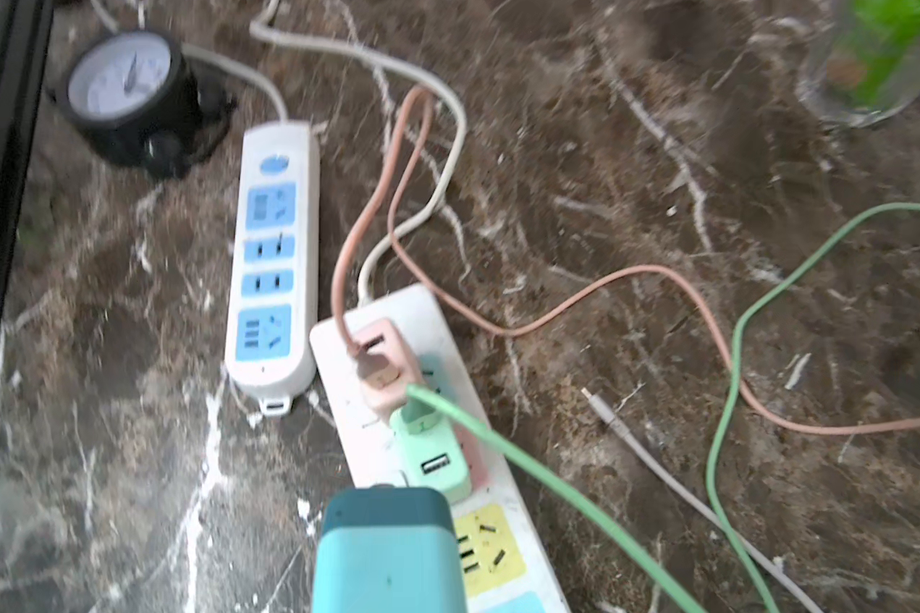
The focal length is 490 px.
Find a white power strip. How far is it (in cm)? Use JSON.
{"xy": [269, 360], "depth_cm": 28.8}
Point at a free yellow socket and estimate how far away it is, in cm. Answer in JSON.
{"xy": [491, 559], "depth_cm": 23.6}
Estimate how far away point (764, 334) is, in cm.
28.9
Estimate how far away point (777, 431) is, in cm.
26.9
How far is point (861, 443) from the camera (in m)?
0.262
